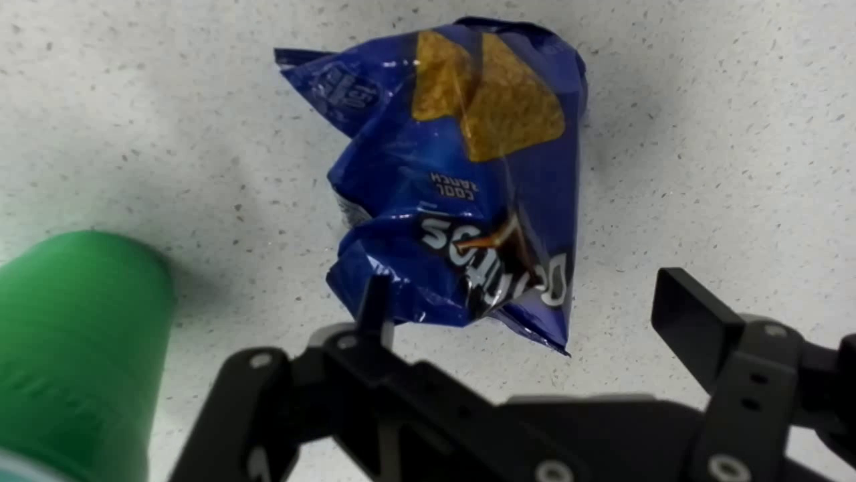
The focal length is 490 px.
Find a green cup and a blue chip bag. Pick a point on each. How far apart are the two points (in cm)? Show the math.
Green cup: pixel (87, 298), depth ~ 14.2 cm
Blue chip bag: pixel (453, 99), depth ~ 13.7 cm
Difference in the image plane ~ 12.0 cm
Depth difference = 14.2 - 13.7 = 0.5 cm
Distance = sqrt(difference in the image plane**2 + depth difference**2) = sqrt(12.0**2 + 0.5**2) = 12.0 cm
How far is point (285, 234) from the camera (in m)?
0.207
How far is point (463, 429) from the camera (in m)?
0.082
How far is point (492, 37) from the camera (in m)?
0.145
